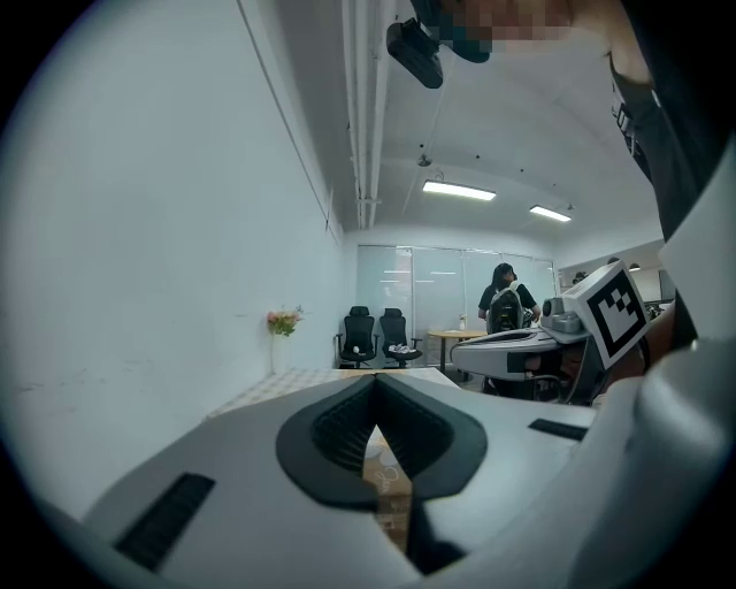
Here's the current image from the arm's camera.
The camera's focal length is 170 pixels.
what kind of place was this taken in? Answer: An office-like room with white walls
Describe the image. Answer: A fisheye view over a gripper with black jaws shows a white-walled room with a flower vase by the left wall, empty office chairs at the back, and people to the right, one wearing a backpack.
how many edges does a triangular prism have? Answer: A triangular prism has nine edges.
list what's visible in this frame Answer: Black gripper jaws, a vase of flowers, two black office chairs, a round table, people, ceiling lights and a black-and-white square marker.
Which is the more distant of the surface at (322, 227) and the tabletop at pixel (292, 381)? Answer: The surface at (322, 227).
